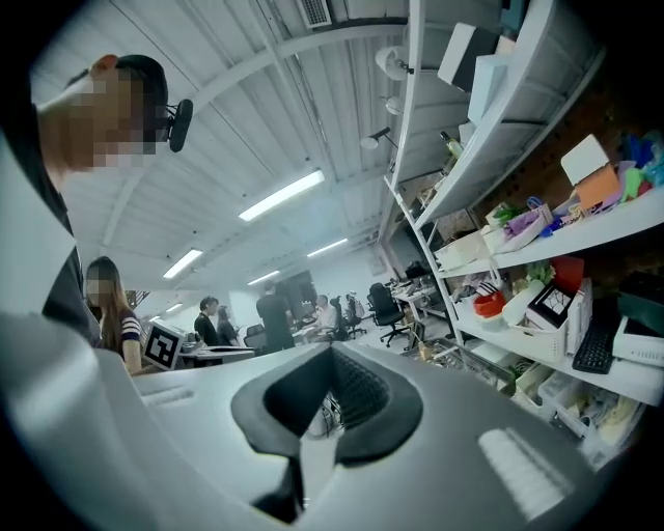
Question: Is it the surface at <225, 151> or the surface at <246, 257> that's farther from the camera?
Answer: The surface at <246, 257>

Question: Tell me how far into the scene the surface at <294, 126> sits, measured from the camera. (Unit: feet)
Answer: 4.3 ft

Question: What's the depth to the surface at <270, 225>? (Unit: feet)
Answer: 8.7 ft

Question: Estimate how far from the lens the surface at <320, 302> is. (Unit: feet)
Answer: 9.8 ft

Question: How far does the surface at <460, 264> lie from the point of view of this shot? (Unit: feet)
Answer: 2.4 ft

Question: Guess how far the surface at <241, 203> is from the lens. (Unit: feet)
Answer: 6.8 ft

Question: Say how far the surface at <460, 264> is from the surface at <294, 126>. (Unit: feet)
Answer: 6.4 ft

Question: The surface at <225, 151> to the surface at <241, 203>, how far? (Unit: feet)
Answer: 3.0 ft

